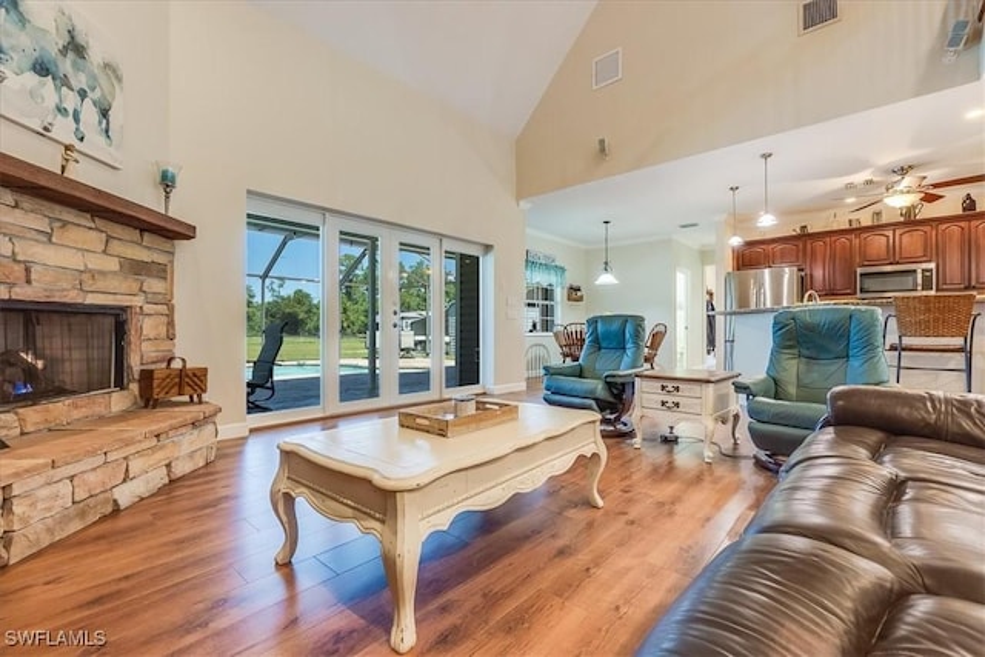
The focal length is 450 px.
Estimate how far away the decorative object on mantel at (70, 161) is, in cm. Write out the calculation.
Edges: (70, 144), (66, 175)
Physical span ≈ 17.5 cm
Span in the image = √((70 - 66)² + (175 - 144)²) = 31 px
Depth = focal length × physical span / span in the image = 450 × 17.5 / 31 = 254.0 cm
